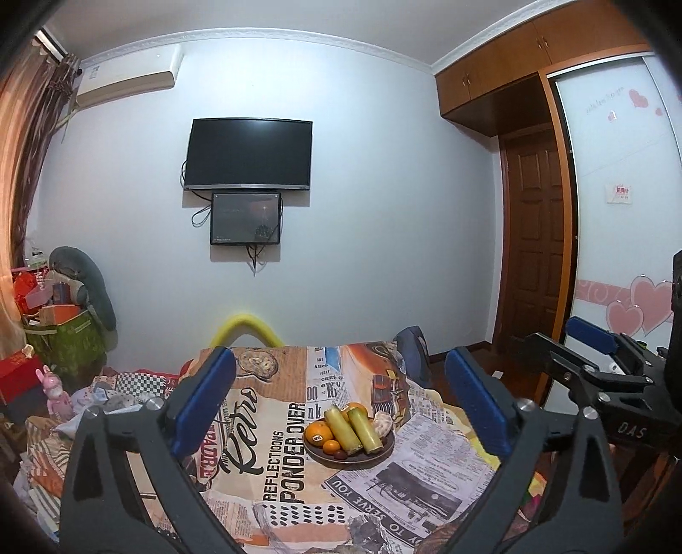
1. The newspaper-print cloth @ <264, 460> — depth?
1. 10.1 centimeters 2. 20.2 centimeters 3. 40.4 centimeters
3
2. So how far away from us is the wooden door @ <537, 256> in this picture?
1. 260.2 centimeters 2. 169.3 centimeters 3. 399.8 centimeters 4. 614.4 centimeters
2
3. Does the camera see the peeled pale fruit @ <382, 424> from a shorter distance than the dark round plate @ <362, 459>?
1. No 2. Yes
1
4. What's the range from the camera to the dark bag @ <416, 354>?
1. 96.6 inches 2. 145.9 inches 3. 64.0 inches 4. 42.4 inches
3
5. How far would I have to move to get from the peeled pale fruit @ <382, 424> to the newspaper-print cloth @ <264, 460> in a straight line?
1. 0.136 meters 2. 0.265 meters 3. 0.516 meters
2
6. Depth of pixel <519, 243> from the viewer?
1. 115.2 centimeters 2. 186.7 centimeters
2
